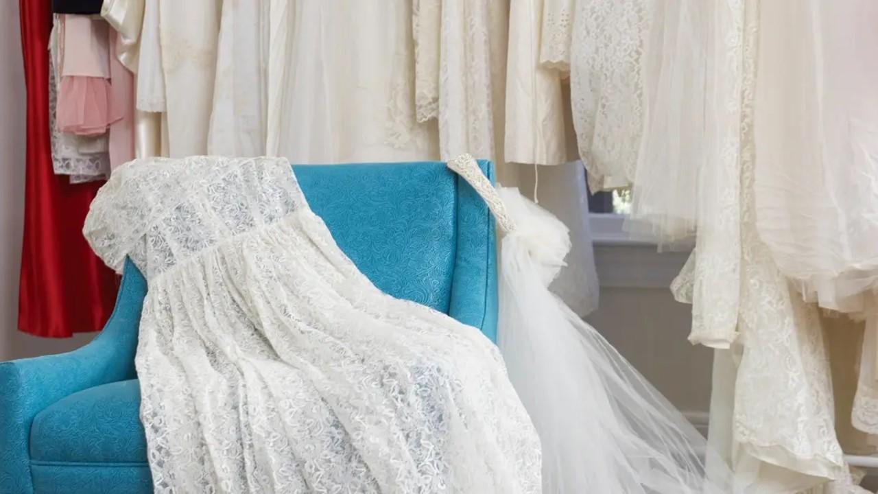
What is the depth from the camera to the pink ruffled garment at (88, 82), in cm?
241.0
